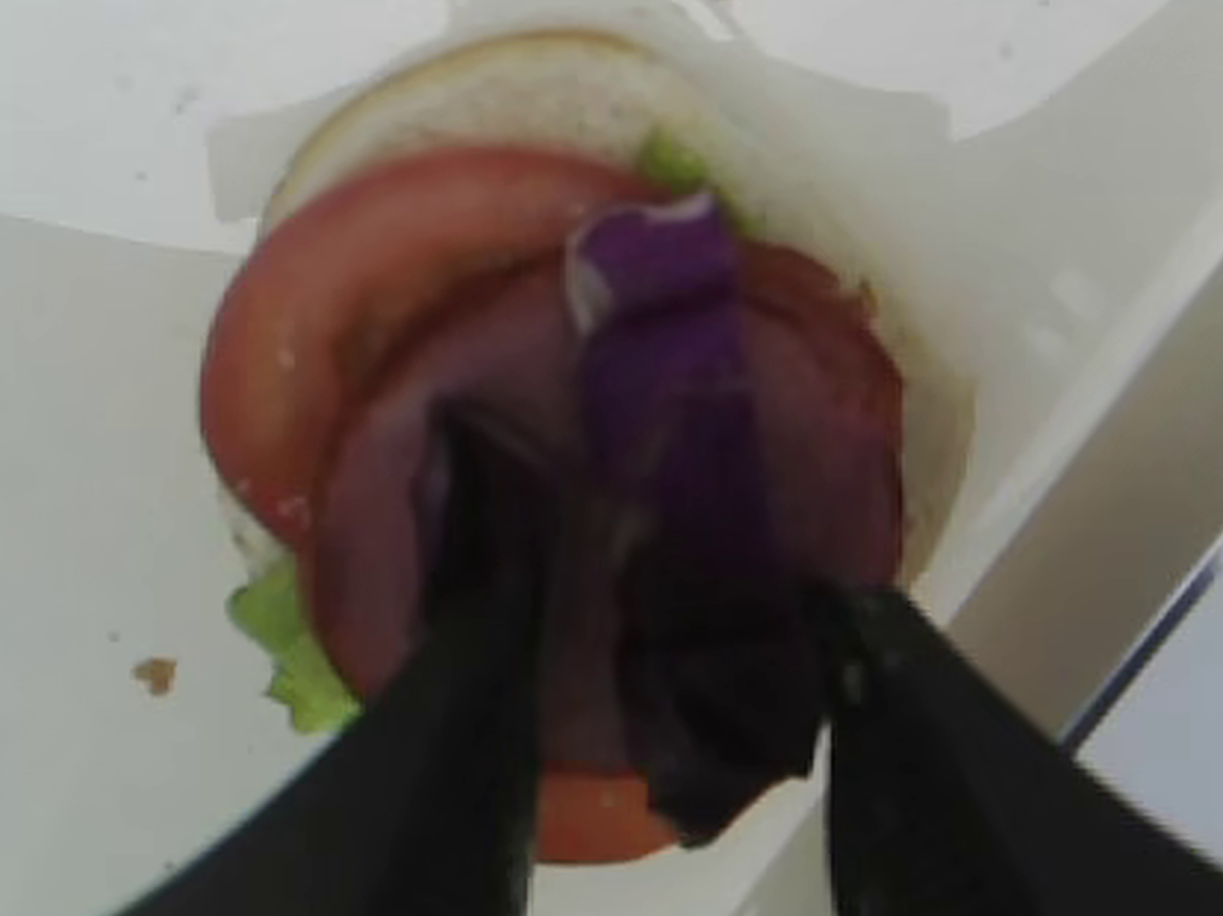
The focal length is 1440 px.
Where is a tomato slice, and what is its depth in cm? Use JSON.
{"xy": [340, 281], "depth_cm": 14.9}
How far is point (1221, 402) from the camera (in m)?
0.177
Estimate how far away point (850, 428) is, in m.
0.151
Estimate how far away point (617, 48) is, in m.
0.157
